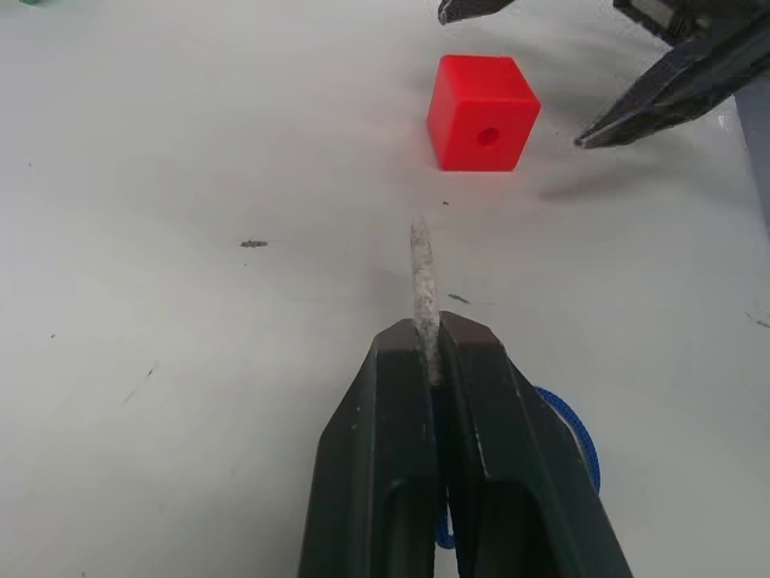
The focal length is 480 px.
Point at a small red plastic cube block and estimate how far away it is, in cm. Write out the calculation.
Location: (485, 107)
Opposite edges: (483, 57), (483, 170)
Size in pixels = 170 - 57 = 113 px
Actual size: about 4.1 cm
Depth = focal length * actual size / size in pixels = 480 * 4.1 / 113 = 17.4 cm
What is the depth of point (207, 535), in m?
0.099
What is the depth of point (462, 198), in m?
0.170
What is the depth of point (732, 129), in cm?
21.0
